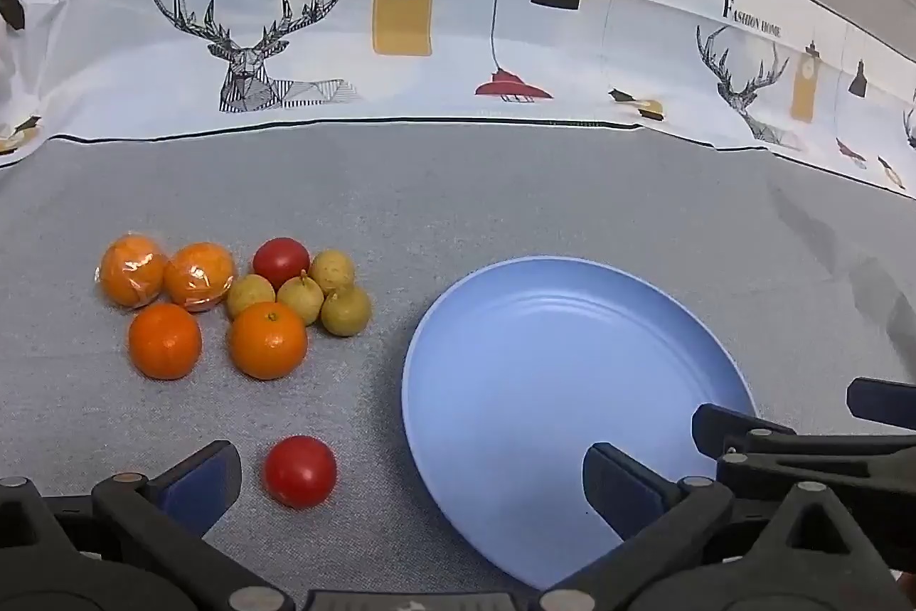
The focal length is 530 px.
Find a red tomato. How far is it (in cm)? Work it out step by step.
Pixel: (281, 260)
Edge pixels: (262, 276), (300, 243)
Apparent size = √((300 - 262)² + (276 - 243)²) = 50 px
Actual size ≈ 2.9 cm
Depth = focal length × actual size / apparent size = 530 × 2.9 / 50 = 30.7 cm
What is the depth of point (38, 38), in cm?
36.7
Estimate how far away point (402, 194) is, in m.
0.36
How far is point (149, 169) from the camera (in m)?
0.34
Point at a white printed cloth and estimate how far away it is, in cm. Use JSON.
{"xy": [400, 13], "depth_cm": 47.1}
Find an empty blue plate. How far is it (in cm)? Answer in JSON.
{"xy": [542, 356], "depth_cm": 28.2}
